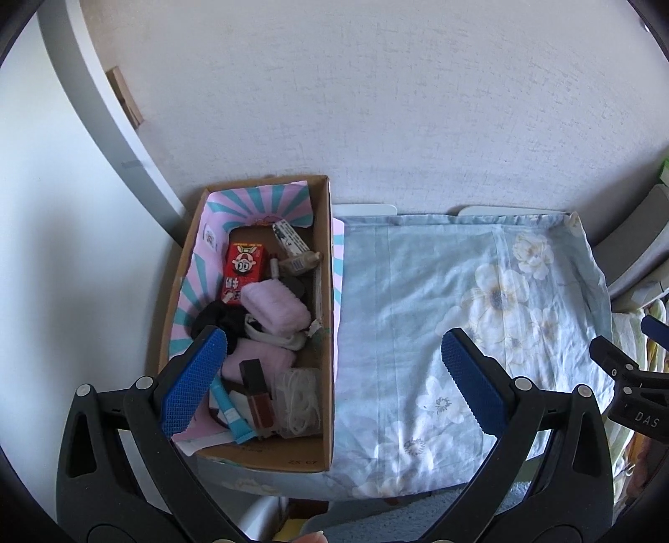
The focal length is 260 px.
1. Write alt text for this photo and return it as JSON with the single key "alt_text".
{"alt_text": "Top-down view of an open box of mixed small items next to a light blue floral cloth, with black and blue gripper jaws in the foreground"}
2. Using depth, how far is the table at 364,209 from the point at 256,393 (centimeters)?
28.4 cm
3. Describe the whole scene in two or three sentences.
An open cardboard box lined with pink and turquoise paper holds a jumble of small items, including soft pink objects, a red packet and a blue tube. It sits beside a light blue cloth with pale flowers, against a textured pale wall. Black gripper parts with blue pads reach in from the lower part of the view.
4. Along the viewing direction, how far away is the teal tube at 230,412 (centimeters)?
22.9 cm
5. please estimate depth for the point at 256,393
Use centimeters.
24.3 cm
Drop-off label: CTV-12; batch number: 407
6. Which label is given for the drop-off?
CTV-12
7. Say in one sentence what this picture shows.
Seen from above, black gripper jaws with blue pads are near an open box of assorted small items and a pale blue flowered cloth.
